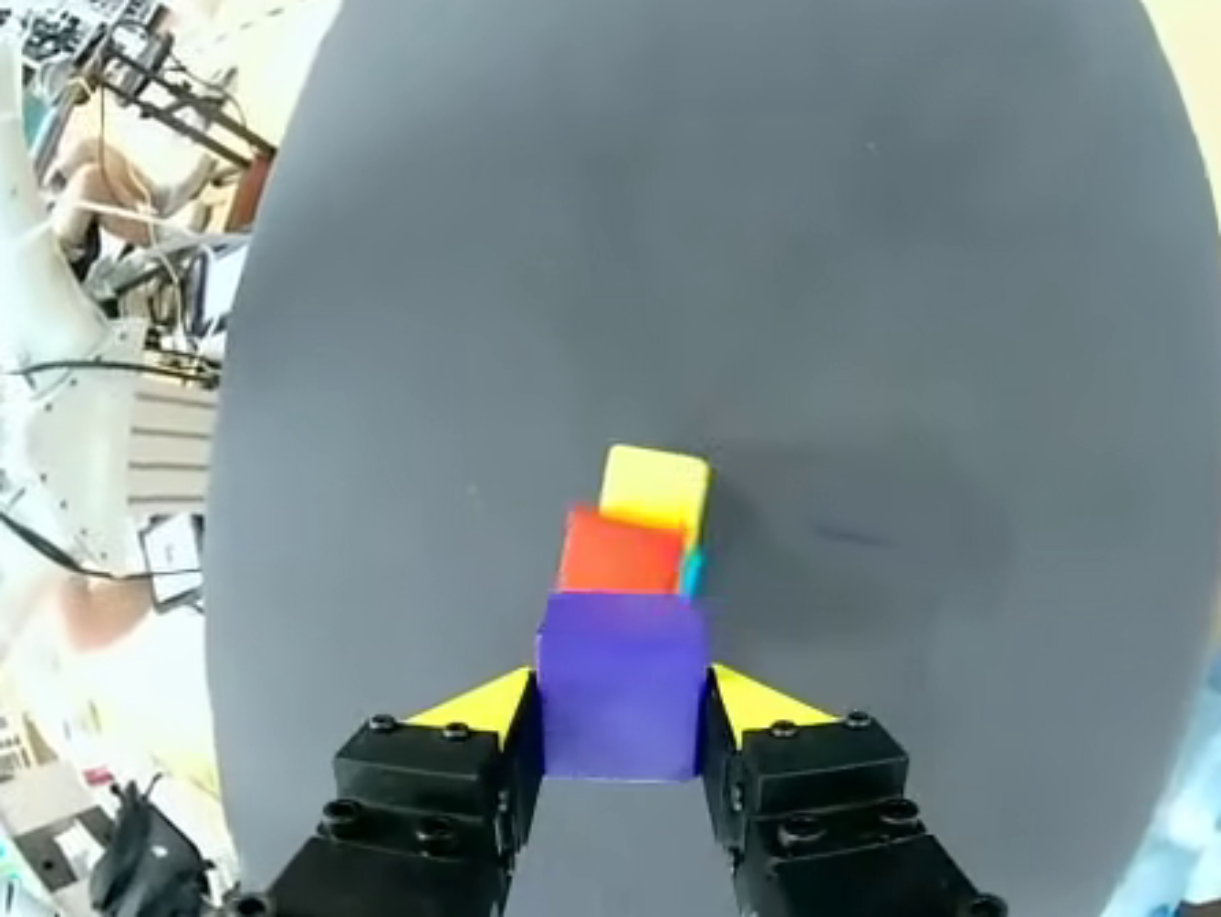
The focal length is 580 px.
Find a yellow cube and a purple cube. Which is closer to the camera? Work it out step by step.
Yellow cube: pixel (652, 485), depth ≈ 18.5 cm
Purple cube: pixel (620, 661), depth ≈ 9.0 cm
Compare the depths: 9.0 < 18.5
Closer: purple cube
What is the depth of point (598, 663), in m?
0.09
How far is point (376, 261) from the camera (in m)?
0.31
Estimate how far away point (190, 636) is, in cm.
118.4
